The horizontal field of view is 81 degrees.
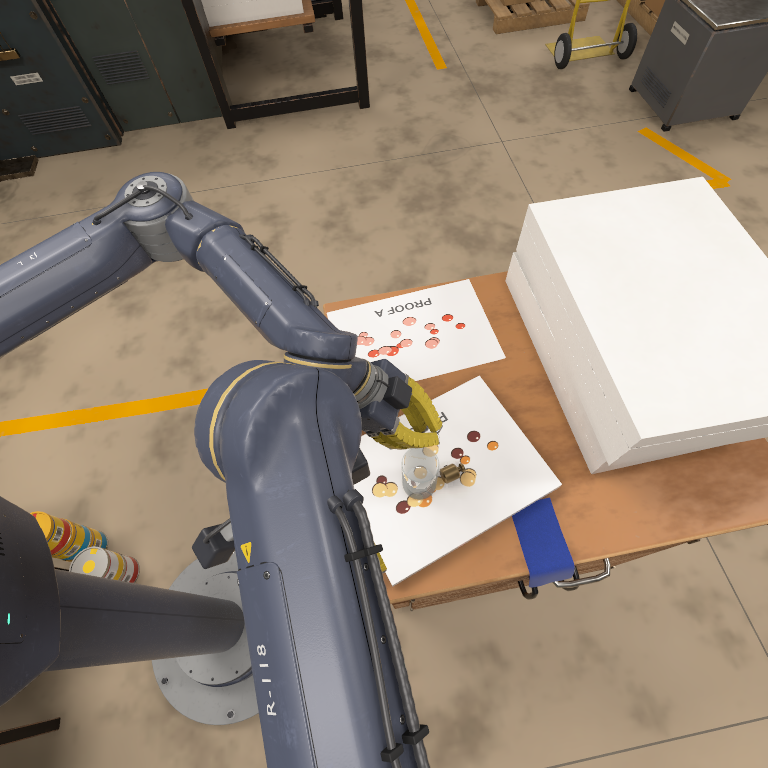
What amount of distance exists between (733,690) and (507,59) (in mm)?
3743

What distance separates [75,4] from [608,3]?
371.2 cm

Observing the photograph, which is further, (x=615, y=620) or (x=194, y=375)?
(x=194, y=375)

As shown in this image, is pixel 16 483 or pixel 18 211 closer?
pixel 16 483

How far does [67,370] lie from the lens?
211.5 cm

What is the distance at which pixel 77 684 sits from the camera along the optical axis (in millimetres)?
1504

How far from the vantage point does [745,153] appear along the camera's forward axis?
2614mm

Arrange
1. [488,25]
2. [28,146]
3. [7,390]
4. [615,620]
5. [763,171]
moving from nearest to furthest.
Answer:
[615,620] < [7,390] < [763,171] < [28,146] < [488,25]

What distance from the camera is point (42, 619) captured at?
59.0cm

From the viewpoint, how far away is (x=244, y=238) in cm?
61.6

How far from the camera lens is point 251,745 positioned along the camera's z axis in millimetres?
1403

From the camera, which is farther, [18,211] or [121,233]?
[18,211]

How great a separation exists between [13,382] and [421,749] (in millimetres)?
2563

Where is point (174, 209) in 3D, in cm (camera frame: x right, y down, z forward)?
(-29.2, -24.3, 63.0)

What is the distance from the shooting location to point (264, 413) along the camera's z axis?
24.6cm

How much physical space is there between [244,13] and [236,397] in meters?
3.36

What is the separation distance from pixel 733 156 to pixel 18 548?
3.55m

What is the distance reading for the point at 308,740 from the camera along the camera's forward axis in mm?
210

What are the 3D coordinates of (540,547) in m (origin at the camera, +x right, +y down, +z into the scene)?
(0.279, 0.292, 0.807)

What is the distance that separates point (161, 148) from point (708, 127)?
340.9 centimetres

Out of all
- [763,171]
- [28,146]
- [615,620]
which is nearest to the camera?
[615,620]

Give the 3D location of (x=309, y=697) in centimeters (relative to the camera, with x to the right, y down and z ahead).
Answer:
(-3.6, 15.0, 21.6)

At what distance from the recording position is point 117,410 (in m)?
2.00
